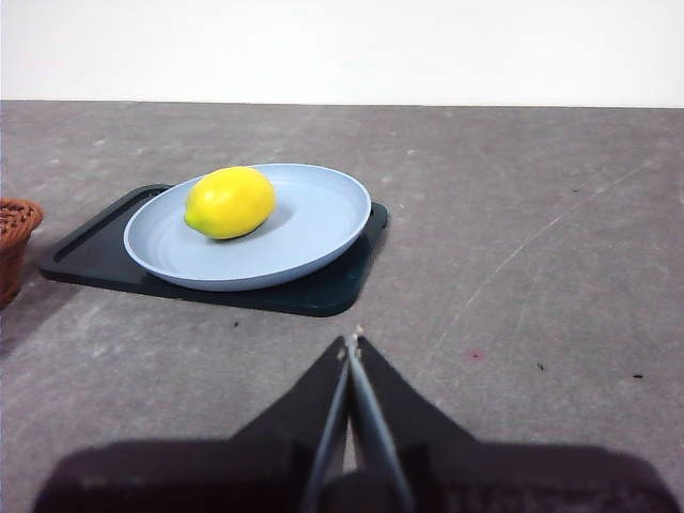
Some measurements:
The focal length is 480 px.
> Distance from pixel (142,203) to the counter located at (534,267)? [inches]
14.7 in
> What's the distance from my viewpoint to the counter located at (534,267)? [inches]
14.5 in
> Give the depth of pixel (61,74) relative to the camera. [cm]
83.6 cm
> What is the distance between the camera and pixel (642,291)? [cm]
34.0 cm
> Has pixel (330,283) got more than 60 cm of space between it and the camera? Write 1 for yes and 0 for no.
0
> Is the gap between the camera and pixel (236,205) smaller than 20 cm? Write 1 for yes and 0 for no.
0
